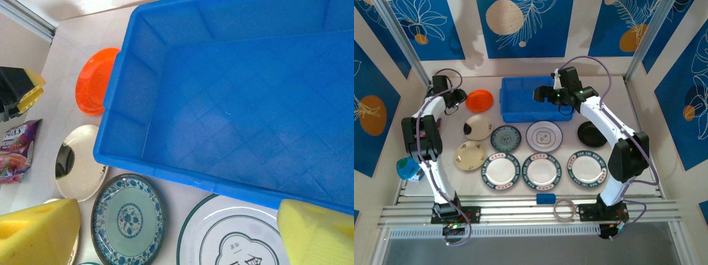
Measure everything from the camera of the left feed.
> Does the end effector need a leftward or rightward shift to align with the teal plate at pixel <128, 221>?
Looks like left.
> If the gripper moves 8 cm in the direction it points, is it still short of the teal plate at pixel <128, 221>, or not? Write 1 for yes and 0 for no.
1
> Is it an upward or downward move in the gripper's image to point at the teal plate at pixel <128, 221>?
Shift down, then it points at the teal plate at pixel <128, 221>.
